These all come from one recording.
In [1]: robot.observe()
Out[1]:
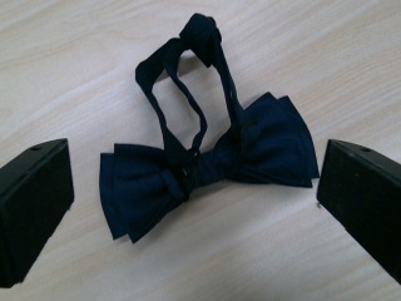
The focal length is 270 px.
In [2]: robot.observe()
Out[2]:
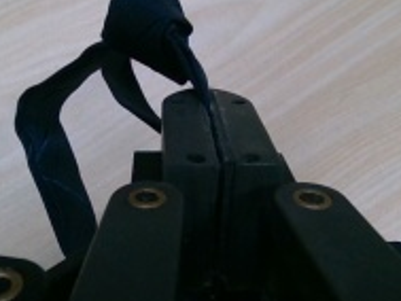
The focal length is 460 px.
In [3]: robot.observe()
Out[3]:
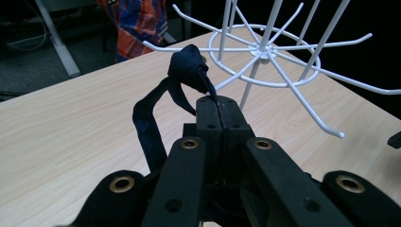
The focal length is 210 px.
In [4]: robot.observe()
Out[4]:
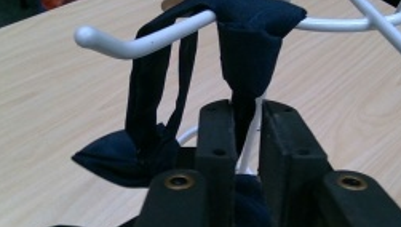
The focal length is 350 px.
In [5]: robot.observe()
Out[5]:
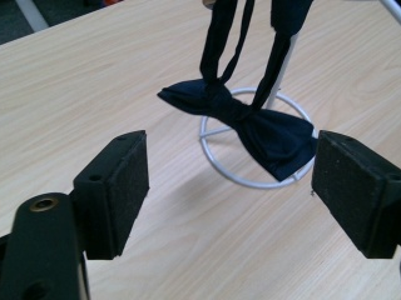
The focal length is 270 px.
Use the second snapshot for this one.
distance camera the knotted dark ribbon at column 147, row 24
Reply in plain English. The knotted dark ribbon at column 147, row 24 sits 12.2 centimetres from the camera.
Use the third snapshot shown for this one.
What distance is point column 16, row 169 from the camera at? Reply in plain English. The z-distance from the camera to point column 16, row 169 is 29.5 centimetres.
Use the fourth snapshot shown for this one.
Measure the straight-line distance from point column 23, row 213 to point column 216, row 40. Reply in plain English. In the real scene, point column 23, row 213 and point column 216, row 40 are separated by 26.5 centimetres, point to point.
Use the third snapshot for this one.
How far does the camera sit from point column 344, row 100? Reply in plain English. Looking through the camera, point column 344, row 100 is about 46.9 centimetres away.
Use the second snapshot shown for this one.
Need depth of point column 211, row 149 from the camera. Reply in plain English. The depth of point column 211, row 149 is 9.3 centimetres.
